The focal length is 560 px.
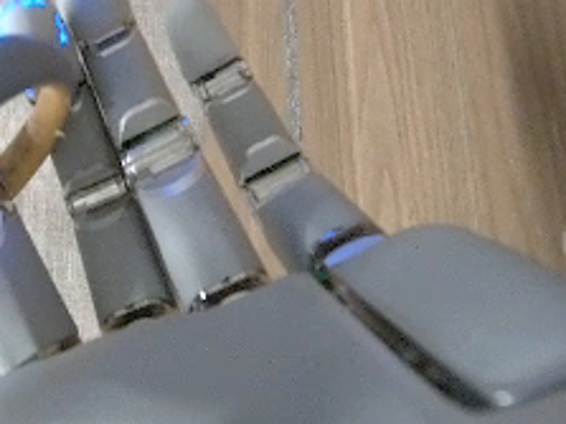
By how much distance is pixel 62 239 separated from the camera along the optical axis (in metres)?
0.583

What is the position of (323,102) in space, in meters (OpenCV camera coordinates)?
(0.020, -0.060, 0.368)

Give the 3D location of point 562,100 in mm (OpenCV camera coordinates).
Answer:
(77, -32, 213)

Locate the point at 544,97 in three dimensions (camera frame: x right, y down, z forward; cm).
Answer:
(7.5, -3.4, 22.0)

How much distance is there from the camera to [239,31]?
0.542 m

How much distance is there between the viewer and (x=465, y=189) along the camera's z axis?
251 mm

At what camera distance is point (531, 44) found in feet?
0.737

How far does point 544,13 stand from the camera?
22.1cm

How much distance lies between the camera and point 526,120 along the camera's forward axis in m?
0.226

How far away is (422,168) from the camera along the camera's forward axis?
276 millimetres

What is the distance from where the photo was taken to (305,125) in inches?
15.48

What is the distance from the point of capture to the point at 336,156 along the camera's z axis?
35.1cm
